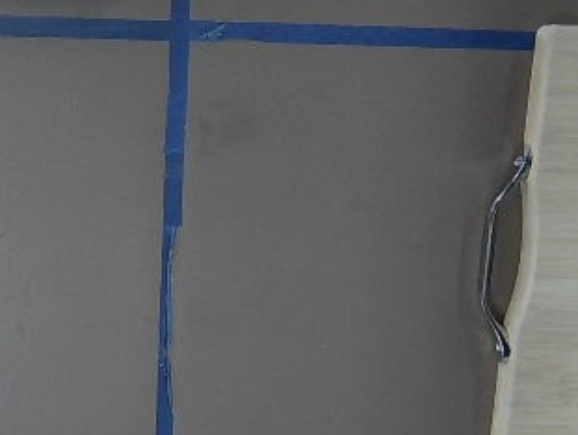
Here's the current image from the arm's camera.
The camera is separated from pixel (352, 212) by 18.5 in.
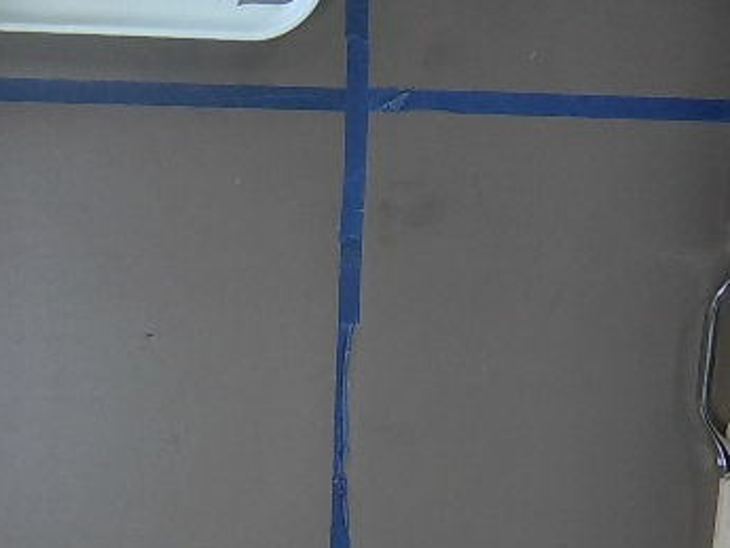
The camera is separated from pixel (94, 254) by 17.7 in.
